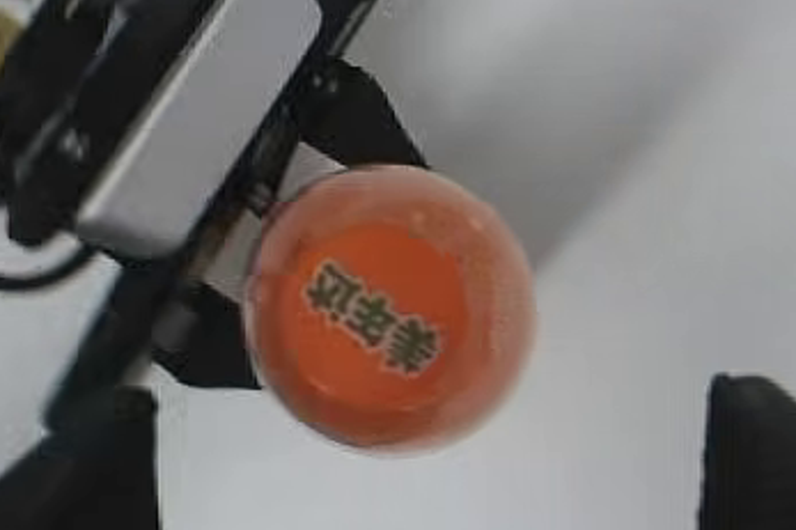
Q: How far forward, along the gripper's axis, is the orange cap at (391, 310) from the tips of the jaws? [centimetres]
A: 5.3
